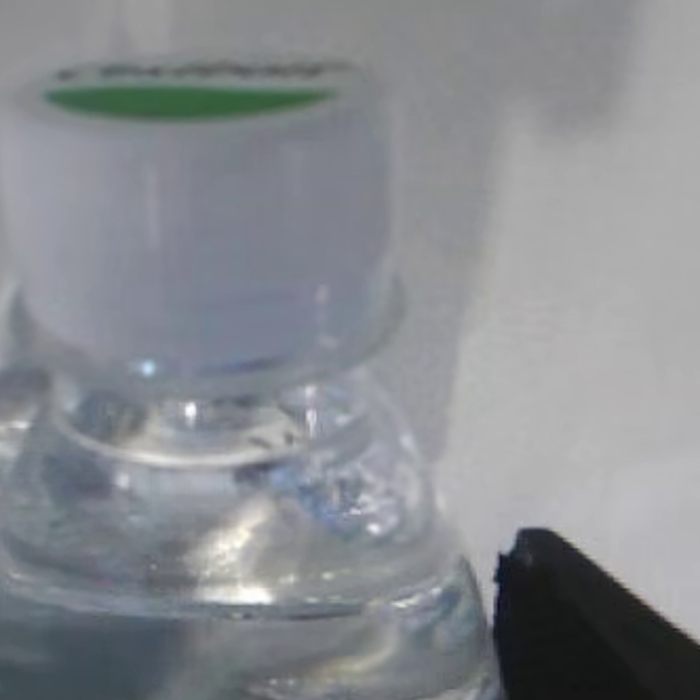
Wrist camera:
[request] With respect to the white cap at (195,201), does the bottle at (205,317) appear down or up in the frame?
[reply] down
[request] To sit in the horizontal centre of the image, should the white cap at (195,201) move right or left?
[reply] right
[request] With the wrist camera held in place, toward which side should the bottle at (205,317) be moved to centre it horizontally in the image?
[reply] right
